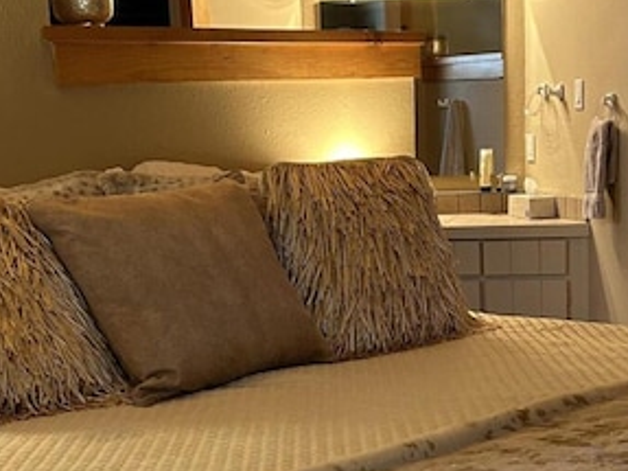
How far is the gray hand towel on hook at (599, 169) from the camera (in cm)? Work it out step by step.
Edges: (604, 118), (599, 220)
Actual span ≈ 37.5 cm
Span in the image = √((604 − 599)² + (220 − 118)²) = 102 px
Focal length ≈ 1330 px
Depth = focal length × actual span ÷ span in the image = 1330 × 37.5 ÷ 102 = 489.0 cm
